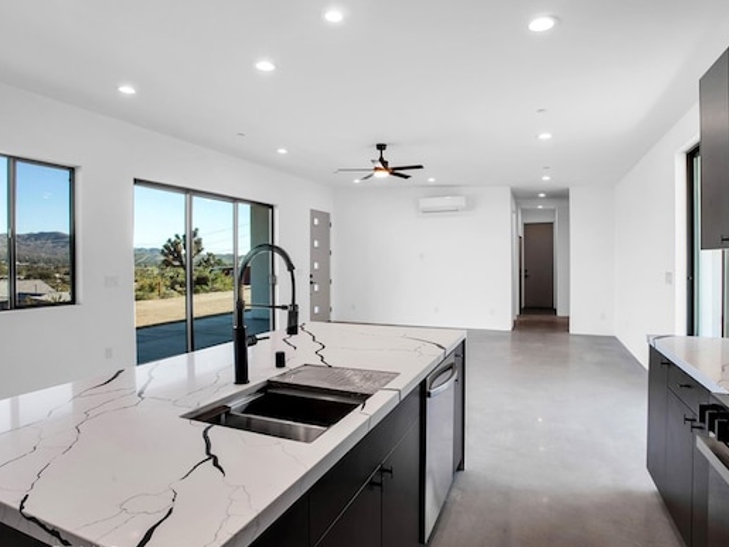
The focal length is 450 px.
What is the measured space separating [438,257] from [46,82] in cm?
674

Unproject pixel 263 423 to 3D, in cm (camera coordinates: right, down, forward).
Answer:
(-31, 45, 137)

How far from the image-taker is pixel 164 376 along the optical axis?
5.55ft

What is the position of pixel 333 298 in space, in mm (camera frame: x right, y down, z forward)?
(-647, 500, 9230)

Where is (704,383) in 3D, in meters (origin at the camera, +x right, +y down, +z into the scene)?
(1.30, 0.42, 1.79)

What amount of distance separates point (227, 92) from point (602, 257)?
7.14m

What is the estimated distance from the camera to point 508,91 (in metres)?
3.60

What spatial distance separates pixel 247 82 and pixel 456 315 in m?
6.34

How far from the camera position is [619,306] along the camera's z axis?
7621 mm

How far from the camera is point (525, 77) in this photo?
10.9 ft

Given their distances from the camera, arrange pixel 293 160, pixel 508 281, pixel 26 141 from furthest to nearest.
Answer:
pixel 508 281, pixel 293 160, pixel 26 141

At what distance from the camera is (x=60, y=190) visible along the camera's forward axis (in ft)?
13.4

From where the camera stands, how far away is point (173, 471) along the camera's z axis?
950mm

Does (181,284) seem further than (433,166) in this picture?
No

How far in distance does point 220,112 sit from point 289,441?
12.5ft

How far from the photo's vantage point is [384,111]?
13.5 feet

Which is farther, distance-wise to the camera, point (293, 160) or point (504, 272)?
point (504, 272)

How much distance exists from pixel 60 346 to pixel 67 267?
737mm

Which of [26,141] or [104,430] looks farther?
[26,141]

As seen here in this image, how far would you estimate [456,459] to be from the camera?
2.79 meters

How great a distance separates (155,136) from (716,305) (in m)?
5.63

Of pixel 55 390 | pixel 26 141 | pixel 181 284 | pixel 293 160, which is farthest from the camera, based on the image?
pixel 293 160

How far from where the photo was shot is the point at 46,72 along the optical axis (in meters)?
3.26
